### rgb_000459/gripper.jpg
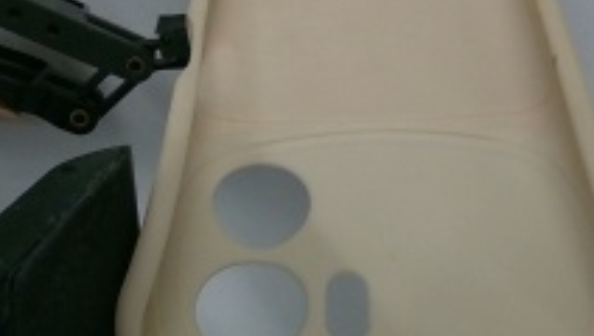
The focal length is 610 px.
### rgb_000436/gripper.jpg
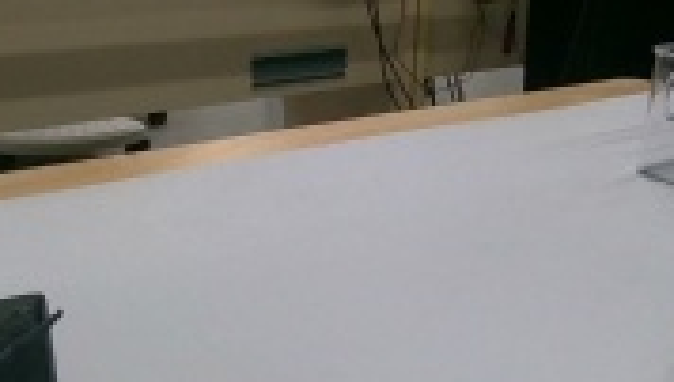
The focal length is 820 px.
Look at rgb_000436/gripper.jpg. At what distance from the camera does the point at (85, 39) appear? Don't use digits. one hundred forty-seven centimetres
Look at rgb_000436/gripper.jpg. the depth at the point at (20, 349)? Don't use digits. eight centimetres
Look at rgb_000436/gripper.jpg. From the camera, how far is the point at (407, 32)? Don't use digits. one hundred seventy-eight centimetres
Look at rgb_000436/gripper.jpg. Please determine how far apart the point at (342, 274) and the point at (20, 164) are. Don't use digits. one hundred ninety-one centimetres
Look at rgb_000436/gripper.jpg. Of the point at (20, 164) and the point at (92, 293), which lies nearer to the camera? the point at (92, 293)
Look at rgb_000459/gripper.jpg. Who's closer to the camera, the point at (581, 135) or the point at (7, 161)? the point at (581, 135)
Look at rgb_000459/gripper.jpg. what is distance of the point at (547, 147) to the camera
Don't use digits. ten centimetres
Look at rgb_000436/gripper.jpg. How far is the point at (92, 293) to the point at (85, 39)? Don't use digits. one hundred twenty-one centimetres
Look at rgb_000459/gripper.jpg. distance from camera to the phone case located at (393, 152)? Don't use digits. ten centimetres
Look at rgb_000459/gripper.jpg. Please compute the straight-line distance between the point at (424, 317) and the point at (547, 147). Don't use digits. four centimetres
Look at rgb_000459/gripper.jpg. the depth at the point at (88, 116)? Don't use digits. eighteen centimetres
